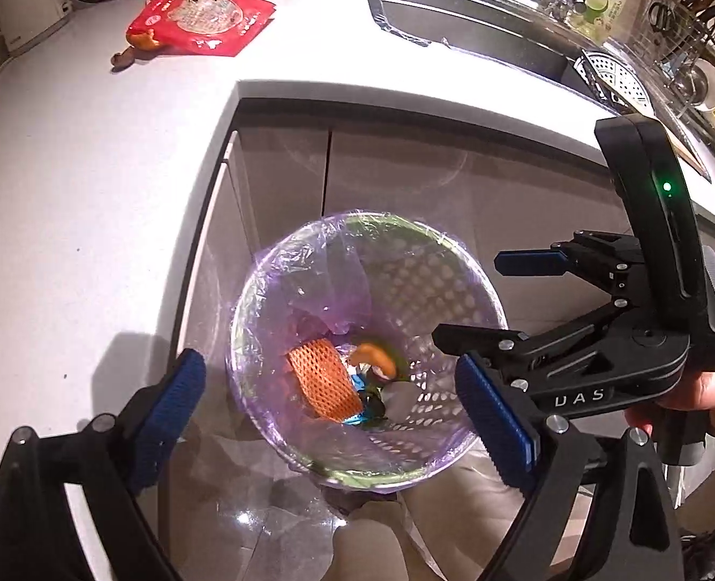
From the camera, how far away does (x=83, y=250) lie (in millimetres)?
126

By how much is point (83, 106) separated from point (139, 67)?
0.060 metres

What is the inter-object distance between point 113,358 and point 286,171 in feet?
0.781

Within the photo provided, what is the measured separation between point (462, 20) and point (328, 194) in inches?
20.99

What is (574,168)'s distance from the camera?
265mm

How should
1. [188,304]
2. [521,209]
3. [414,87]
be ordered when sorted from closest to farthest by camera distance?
[188,304] → [414,87] → [521,209]

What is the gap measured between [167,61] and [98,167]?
4.91 inches

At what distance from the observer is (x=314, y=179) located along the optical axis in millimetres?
309

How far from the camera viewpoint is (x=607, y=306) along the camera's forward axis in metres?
0.123

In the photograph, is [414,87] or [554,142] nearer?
[414,87]

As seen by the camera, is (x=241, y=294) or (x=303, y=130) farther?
(x=241, y=294)

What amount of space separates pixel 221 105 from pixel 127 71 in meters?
0.130

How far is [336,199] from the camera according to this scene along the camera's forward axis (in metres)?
0.340

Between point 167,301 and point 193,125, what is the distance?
0.113 m

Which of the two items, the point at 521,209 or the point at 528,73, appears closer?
the point at 528,73

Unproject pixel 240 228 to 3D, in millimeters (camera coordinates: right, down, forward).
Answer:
(-114, -60, 304)

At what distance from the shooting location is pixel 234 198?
0.868 feet

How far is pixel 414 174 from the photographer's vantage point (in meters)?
0.302

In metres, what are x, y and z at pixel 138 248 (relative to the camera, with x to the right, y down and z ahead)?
(-0.104, -0.019, 0.132)

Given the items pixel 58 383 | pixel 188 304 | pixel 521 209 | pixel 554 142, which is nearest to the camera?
pixel 58 383

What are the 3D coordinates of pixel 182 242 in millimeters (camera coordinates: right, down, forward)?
(-85, -23, 144)

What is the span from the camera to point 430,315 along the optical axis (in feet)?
1.361

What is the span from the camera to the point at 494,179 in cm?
30.0
